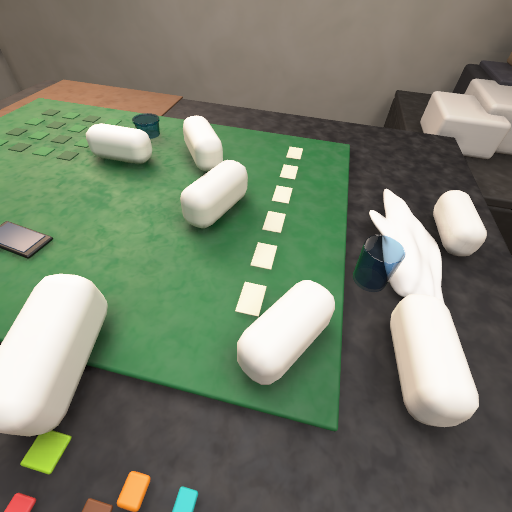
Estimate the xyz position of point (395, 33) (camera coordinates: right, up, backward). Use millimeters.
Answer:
(803, 1281, -1743)

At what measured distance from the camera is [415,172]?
1.065 metres

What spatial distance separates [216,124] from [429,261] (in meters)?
0.929

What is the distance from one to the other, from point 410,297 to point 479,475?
0.283m

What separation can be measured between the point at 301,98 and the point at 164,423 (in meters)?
2.164

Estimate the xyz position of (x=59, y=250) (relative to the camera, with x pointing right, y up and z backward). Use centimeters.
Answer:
(-46.4, 1.3, -71.5)

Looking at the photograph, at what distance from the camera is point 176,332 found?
58.5 cm

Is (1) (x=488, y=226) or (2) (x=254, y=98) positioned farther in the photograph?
(2) (x=254, y=98)

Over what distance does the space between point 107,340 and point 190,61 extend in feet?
7.073

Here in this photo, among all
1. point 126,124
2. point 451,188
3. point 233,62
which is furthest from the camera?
point 233,62

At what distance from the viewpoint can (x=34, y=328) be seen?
0.447m

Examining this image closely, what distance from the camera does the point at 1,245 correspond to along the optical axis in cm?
70.4

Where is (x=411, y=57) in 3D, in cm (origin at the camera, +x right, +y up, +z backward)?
(92.7, 118.3, -180.4)

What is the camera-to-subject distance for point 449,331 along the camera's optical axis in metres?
0.510

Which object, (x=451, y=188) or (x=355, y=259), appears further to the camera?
(x=451, y=188)

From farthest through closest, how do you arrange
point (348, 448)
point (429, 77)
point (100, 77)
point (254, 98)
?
point (100, 77)
point (254, 98)
point (429, 77)
point (348, 448)

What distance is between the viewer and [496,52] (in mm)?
1701

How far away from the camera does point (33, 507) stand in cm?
41.5

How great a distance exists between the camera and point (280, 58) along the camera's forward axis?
196.2 centimetres

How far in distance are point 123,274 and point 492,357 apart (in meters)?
0.783

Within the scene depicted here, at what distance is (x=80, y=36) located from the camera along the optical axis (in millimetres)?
2148

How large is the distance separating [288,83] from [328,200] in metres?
1.532

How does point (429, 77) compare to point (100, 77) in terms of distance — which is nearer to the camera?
point (429, 77)
